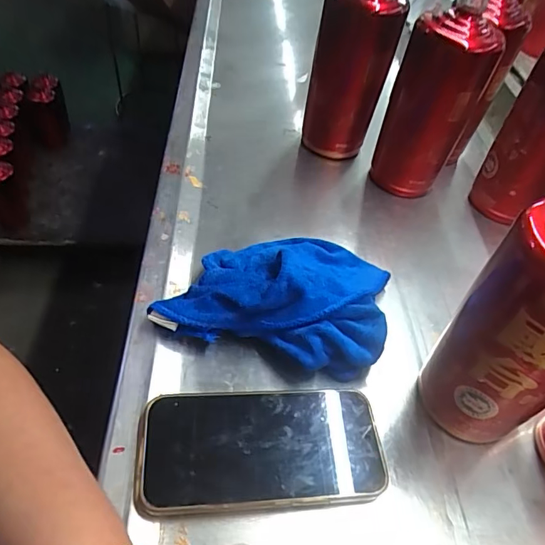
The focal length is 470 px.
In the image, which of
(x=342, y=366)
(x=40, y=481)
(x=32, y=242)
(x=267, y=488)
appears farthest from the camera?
(x=32, y=242)

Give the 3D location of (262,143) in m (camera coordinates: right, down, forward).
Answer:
(-0.028, -0.378, 1.384)

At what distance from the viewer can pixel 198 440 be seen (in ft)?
0.997

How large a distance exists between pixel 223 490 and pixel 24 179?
117.6cm

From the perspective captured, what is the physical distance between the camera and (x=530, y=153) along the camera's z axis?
459 millimetres

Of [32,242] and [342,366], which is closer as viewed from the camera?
[342,366]

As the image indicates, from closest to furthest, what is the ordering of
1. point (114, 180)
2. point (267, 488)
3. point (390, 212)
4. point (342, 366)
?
1. point (267, 488)
2. point (342, 366)
3. point (390, 212)
4. point (114, 180)

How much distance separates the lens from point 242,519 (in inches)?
11.23

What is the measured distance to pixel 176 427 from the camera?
1.011ft

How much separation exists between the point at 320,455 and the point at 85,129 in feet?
4.496

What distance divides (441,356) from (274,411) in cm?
12.3

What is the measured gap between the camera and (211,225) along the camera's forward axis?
46.7 centimetres

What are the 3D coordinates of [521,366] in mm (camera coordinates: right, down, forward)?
(140, 53, 261)

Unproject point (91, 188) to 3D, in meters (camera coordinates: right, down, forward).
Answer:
(-0.590, -0.274, 1.542)

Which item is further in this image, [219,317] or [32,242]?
[32,242]

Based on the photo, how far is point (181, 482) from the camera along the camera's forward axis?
28.6 centimetres

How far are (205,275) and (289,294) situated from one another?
0.251 feet

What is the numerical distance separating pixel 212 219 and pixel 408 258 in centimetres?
19.9

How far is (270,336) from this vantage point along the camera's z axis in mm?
356

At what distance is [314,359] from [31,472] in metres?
0.194

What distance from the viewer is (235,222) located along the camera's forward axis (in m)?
0.476

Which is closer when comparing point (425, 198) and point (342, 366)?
point (342, 366)

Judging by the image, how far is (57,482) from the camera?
0.206 meters
